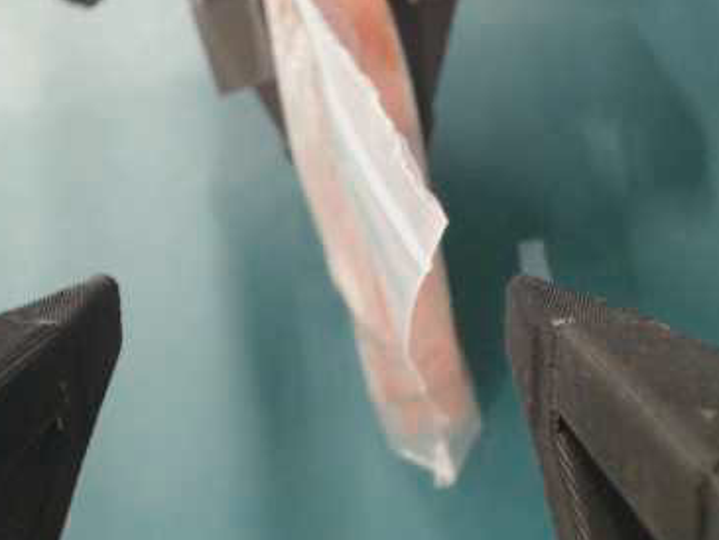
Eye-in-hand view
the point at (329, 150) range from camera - 25.2 cm
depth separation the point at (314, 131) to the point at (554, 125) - 15.7 cm
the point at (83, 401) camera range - 14.1 cm
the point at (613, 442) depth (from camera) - 11.0 cm
